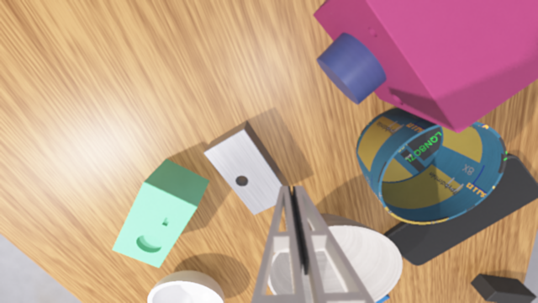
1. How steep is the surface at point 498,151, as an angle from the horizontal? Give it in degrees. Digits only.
90
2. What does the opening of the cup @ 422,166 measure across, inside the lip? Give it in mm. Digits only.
79
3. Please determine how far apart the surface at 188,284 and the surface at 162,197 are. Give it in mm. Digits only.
175
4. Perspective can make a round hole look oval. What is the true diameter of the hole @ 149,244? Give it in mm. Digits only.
23
